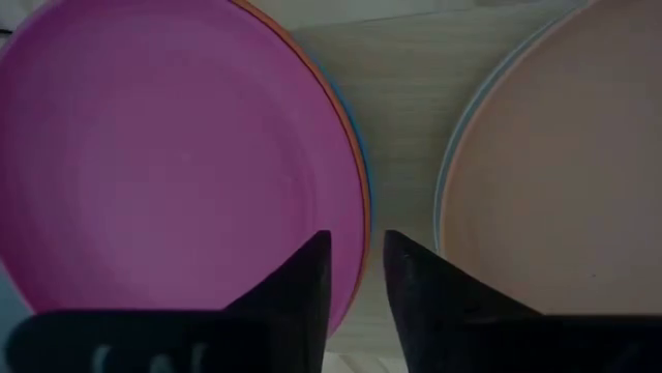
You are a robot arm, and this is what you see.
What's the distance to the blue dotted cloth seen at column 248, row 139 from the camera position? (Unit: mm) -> I can't see the blue dotted cloth here.
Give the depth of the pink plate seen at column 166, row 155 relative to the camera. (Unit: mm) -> About 165 mm from the camera.
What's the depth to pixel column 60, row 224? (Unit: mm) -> Maybe 166 mm.
